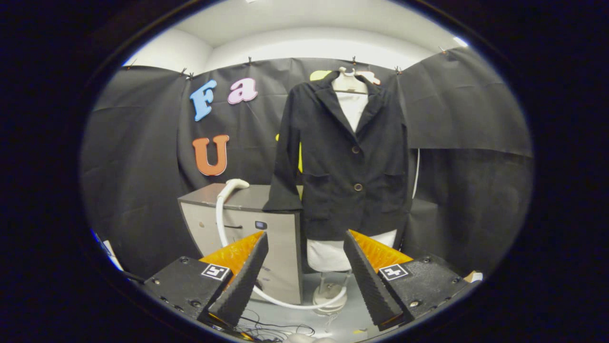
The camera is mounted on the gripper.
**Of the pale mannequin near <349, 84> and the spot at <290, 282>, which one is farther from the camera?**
The spot at <290, 282>.

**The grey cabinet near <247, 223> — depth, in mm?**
464 millimeters.

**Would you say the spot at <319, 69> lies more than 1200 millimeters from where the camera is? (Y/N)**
N.

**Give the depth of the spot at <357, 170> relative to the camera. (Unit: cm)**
42.9 centimeters.

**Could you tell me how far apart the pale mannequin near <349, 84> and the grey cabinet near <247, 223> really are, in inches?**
26.1 inches.

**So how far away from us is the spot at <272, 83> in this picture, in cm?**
77.6 centimeters.

